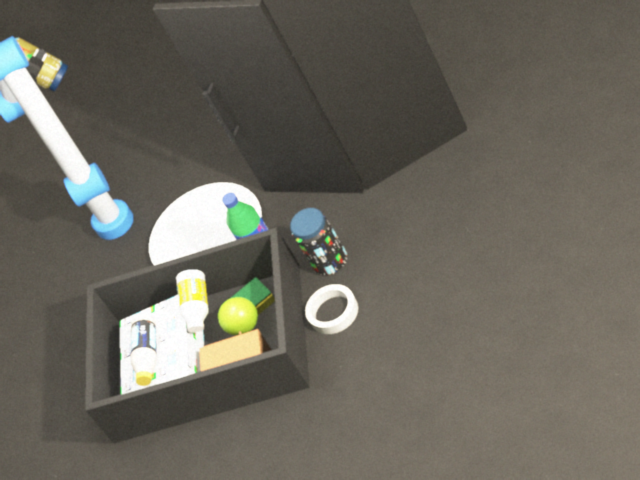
How far does the camera sit from the bottle at (143,347) (m)? Number only.
3.36

From this vantage point, how far off is the jar at (318,241) (m)? Number only.
3.40

Find the distance between the bottle at (143,347) and the jar at (318,241). Give it in m. Number only.
0.38

